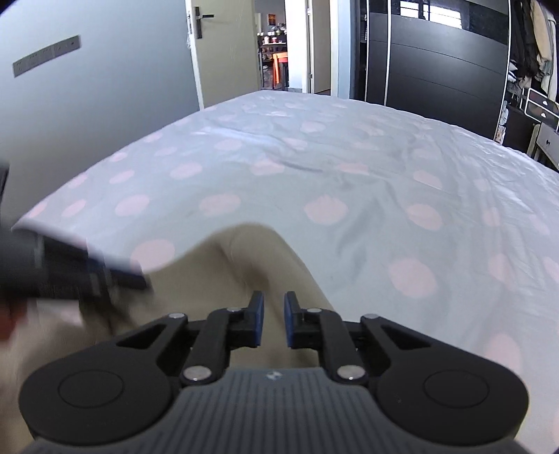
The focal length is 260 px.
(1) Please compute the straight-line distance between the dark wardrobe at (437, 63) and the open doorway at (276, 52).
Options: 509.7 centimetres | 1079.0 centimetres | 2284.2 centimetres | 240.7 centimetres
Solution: 240.7 centimetres
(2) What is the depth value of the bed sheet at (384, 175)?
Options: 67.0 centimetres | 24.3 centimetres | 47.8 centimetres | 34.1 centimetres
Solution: 47.8 centimetres
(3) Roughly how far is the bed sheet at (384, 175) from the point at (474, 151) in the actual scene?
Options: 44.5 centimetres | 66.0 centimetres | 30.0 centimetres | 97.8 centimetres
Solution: 44.5 centimetres
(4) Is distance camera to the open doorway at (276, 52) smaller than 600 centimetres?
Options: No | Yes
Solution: Yes
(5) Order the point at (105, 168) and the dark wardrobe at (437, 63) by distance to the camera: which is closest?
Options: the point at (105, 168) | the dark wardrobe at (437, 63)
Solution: the point at (105, 168)
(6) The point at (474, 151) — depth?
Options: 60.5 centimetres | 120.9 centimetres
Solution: 60.5 centimetres
